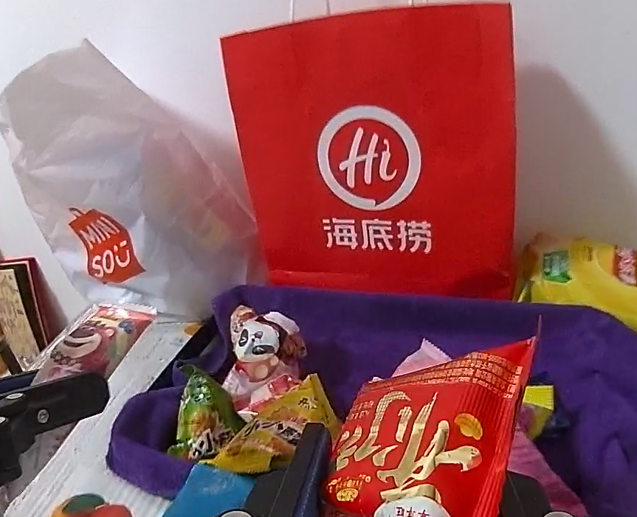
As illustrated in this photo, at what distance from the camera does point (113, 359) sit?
1.428ft

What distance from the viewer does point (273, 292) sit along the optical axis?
0.424 m

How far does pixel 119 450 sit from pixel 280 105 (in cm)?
28.4

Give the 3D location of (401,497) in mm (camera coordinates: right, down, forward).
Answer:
(14, 43, 74)

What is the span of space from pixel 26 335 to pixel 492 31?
2.948 ft

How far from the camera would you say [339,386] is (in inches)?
13.42

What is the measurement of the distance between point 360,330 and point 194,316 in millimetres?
182

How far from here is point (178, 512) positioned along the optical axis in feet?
0.642

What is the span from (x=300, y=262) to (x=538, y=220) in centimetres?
24.7

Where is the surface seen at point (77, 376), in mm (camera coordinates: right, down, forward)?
(-104, 45, 168)

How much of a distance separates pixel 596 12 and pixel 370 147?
26.5 cm

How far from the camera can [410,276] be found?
0.375m

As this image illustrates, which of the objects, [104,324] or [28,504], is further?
[104,324]

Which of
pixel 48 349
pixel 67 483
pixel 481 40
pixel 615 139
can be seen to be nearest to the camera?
pixel 481 40

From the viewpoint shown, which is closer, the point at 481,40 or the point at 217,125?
the point at 481,40

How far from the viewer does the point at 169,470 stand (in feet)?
0.833

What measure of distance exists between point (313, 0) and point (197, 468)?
16.91 inches

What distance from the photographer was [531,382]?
0.289 meters

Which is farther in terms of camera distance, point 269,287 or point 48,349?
point 48,349

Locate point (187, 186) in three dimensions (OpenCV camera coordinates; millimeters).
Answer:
(-127, -71, 425)

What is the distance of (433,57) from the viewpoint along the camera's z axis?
0.288 meters

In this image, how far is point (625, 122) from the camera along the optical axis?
1.183 ft

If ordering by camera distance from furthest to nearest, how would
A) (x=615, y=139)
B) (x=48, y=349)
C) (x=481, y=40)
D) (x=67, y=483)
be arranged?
(x=48, y=349) → (x=615, y=139) → (x=67, y=483) → (x=481, y=40)
